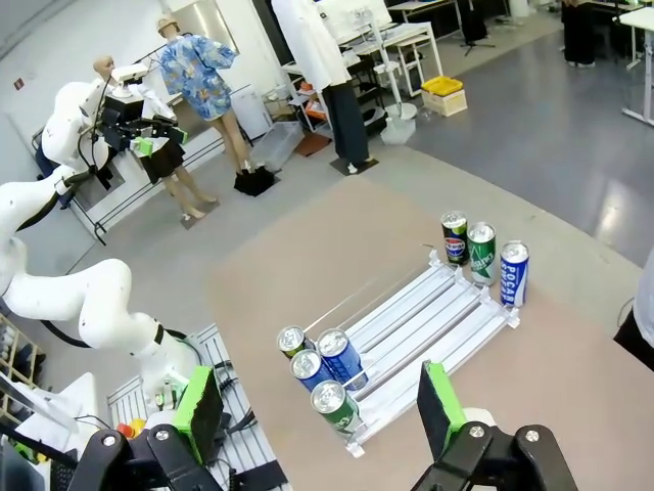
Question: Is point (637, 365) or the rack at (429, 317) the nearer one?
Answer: point (637, 365)

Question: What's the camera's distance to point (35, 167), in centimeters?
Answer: about 313 centimeters

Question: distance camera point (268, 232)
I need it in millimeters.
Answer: about 1099 millimeters

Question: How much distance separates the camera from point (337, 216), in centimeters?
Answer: about 103 centimeters

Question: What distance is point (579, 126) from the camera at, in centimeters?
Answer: about 229 centimeters

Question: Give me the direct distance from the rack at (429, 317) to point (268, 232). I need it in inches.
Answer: about 23 inches

